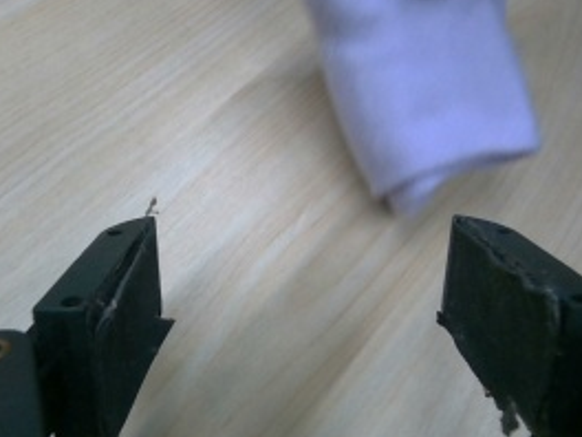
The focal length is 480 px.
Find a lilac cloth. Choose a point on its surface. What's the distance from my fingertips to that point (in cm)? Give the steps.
Where the fingertips would meet: pixel (307, 246), depth ≈ 11.4 cm
Lilac cloth: pixel (424, 76), depth ≈ 12.3 cm
Ahead = object depth − fingertip depth = 12.3 − 11.4 = 0.9 cm
Right of the fingertips ≈ 3.1 cm
Down from the fingertips ≈ -4.3 cm
Straight-line distance = √(ahead² + right² + down²) = √(0.9² + 3.1² + (-4.3)²) = 5.4 cm
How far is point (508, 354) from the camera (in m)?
0.074
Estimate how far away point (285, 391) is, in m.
0.115
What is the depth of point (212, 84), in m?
0.149
